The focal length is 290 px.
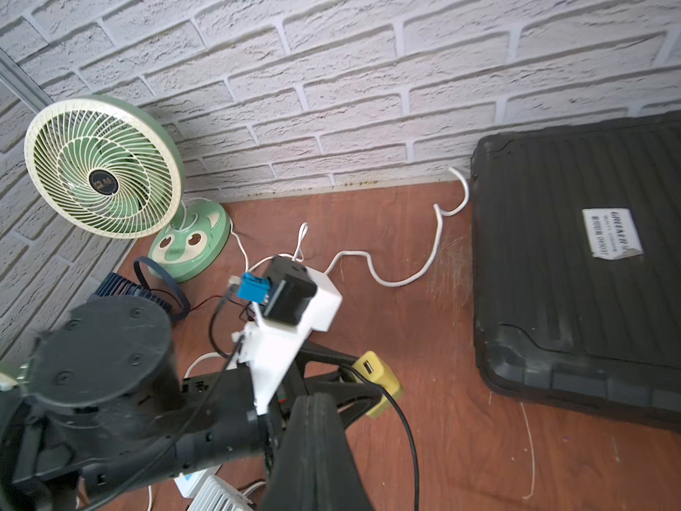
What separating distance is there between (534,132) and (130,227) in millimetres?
710

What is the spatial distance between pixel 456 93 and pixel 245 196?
1.685ft

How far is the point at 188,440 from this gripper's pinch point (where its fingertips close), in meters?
0.138

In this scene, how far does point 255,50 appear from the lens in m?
0.474

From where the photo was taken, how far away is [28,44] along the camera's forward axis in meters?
0.536

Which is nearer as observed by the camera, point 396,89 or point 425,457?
point 425,457

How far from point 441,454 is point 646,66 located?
54.2 centimetres

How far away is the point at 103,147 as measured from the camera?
44.3 cm

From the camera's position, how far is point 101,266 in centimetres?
75.8

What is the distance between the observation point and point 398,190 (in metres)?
0.567

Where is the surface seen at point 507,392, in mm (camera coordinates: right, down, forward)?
(181, 139, 329)

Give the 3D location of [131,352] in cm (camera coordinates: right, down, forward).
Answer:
(-11.0, 4.7, 14.3)

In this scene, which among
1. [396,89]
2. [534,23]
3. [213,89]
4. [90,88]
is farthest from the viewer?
[90,88]

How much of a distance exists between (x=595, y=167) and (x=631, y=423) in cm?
27.9

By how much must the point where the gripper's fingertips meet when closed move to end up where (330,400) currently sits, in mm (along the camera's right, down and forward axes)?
(3, -9, -8)

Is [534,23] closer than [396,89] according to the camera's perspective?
Yes

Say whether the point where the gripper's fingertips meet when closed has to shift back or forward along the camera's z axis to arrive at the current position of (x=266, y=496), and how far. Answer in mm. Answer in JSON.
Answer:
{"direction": "back", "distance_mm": 37}

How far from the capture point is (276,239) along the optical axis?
1.953 feet

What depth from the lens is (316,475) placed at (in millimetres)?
64

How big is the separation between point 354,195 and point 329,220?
0.240 feet

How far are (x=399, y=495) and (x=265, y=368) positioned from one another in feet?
0.817

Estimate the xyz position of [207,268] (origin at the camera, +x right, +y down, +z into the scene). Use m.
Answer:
(-0.296, 0.027, 0.611)

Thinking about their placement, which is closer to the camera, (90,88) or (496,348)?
(496,348)

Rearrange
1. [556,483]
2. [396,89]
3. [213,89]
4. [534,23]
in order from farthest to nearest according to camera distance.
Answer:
1. [213,89]
2. [396,89]
3. [534,23]
4. [556,483]

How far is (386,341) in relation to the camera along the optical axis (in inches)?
16.47

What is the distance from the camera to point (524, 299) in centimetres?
32.8

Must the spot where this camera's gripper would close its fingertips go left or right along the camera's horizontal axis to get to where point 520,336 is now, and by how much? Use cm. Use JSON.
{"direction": "right", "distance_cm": 19.0}
